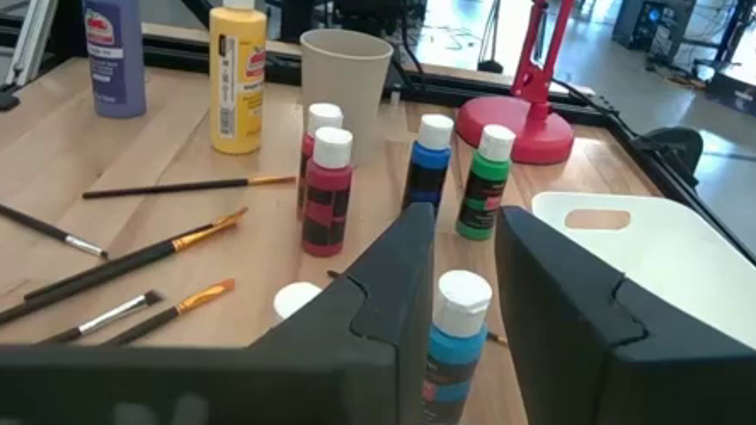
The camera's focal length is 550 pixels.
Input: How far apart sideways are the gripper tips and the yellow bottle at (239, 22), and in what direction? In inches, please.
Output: 6.7 inches left
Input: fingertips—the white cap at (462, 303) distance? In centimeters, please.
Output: ~15.9 centimeters
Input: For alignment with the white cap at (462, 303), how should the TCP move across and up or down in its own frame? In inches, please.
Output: 0.3 inches right, then 3.8 inches down
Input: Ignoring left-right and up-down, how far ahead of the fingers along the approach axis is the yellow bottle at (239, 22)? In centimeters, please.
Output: ~39.8 centimeters
